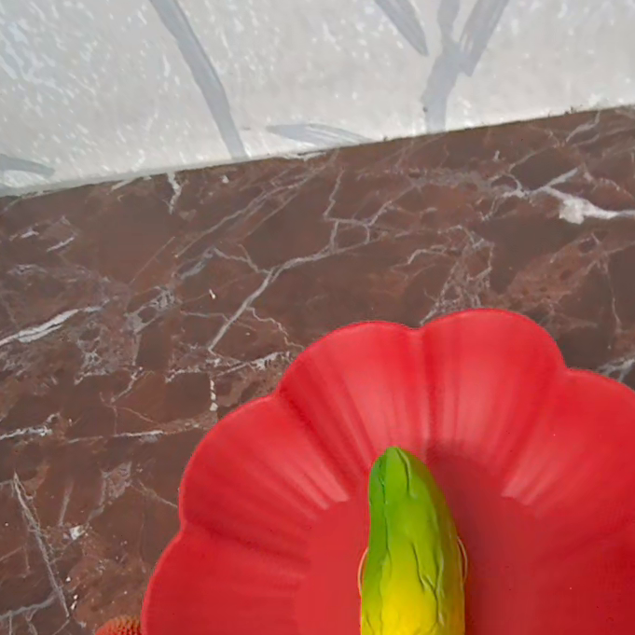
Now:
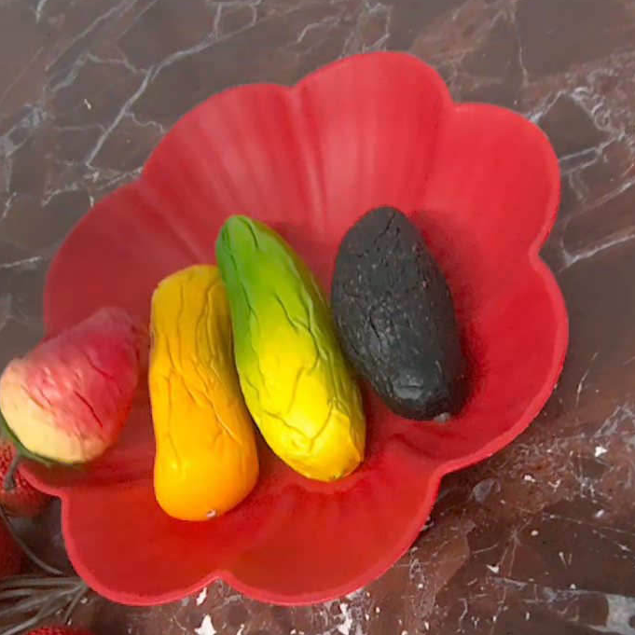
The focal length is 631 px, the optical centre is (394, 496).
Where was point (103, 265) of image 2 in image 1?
[233, 464]
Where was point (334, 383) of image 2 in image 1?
[451, 615]
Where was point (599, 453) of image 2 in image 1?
out of view
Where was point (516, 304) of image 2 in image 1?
[624, 559]
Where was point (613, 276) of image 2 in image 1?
out of view
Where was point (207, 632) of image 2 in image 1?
out of view
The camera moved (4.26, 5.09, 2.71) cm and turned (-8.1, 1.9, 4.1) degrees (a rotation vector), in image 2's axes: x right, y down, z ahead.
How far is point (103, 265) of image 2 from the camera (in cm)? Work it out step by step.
Match in image 1: (233, 464)
Lens distortion: small, but non-square pixels can throw off triangulation
Depth ≈ 32.3 cm
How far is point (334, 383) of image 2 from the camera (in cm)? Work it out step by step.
Match in image 1: (451, 615)
Lens distortion: small, but non-square pixels can throw off triangulation
Depth ≈ 25.7 cm
